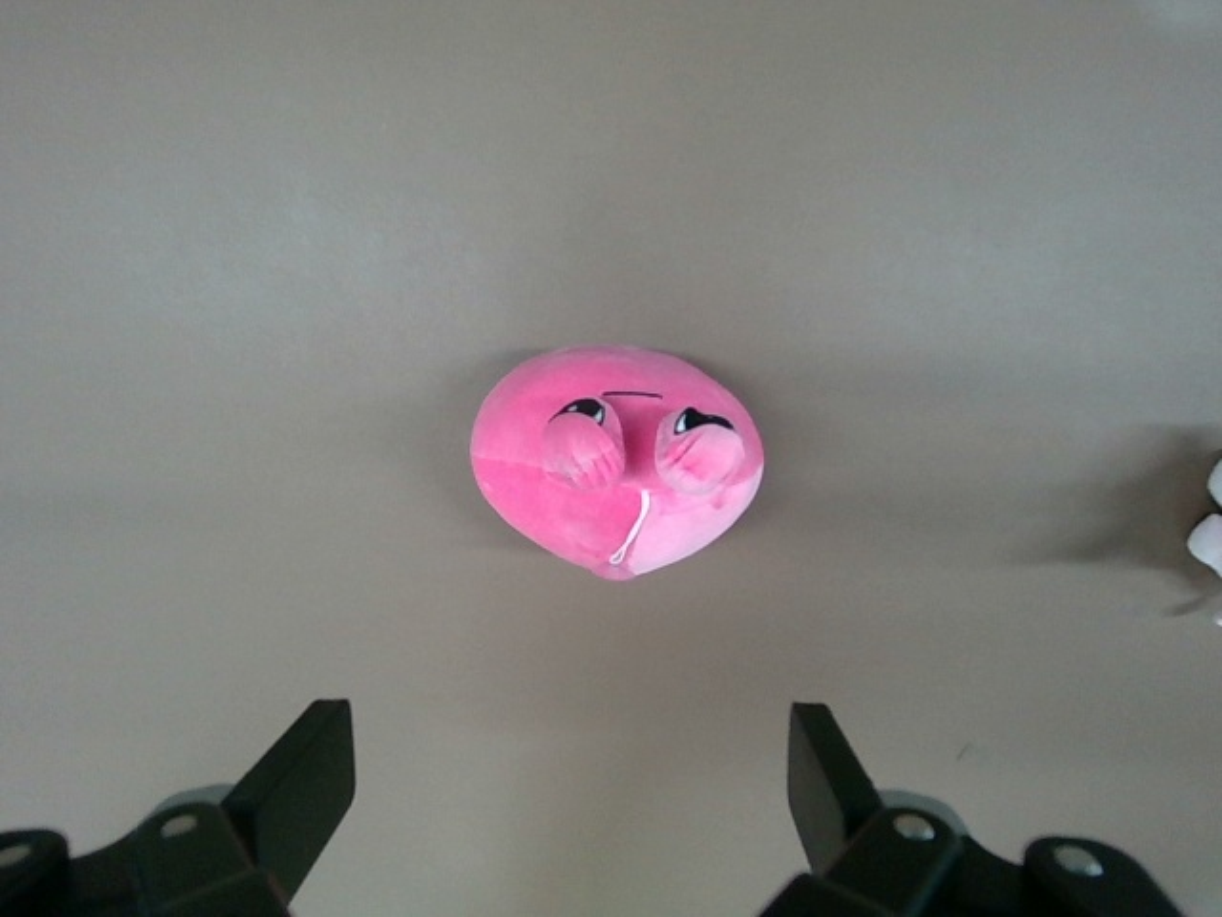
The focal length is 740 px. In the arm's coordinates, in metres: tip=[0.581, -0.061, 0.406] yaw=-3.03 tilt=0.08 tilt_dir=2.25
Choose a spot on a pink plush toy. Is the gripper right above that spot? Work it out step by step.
Pink plush toy: at (613, 453)
Going straight down, the gripper lands at: (578, 501)
Gap right in the picture ≈ 0.019 m
Gap up in the picture ≈ 0.034 m
Picture right, in the arm's axes = (cos(yaw), sin(yaw)) = (cos(-3.03), sin(-3.03)) = (-0.994, -0.111)
Picture up, in the arm's axes = (-sin(yaw), cos(yaw)) = (0.111, -0.994)
Move = gap right × picture right + gap up × picture up = 0.019 × (-0.994, -0.111) + 0.034 × (0.111, -0.994) = (-0.015, -0.036) m
Goal = tip + move = (0.581, -0.061) + (-0.015, -0.036) = (0.566, -0.097) m
Length of the move = √((-0.015)² + (-0.036)²) = 0.039 m
Lined up (within 0.02 m)? 0.039 ≥ 0.02, so no
